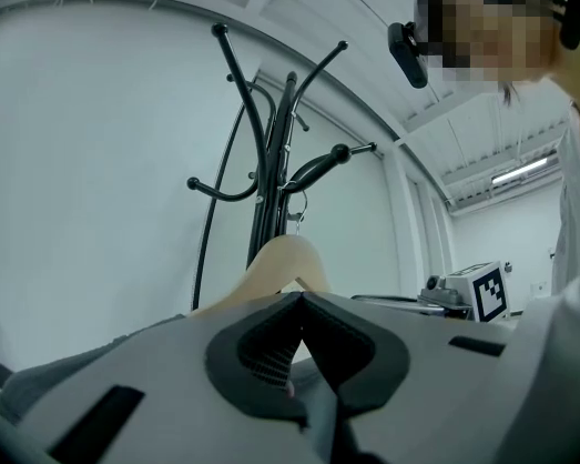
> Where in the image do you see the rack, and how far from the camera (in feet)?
(273, 172), 0.8 ft
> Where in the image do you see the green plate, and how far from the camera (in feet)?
Not found.
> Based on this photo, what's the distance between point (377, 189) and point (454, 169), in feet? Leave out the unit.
7.9
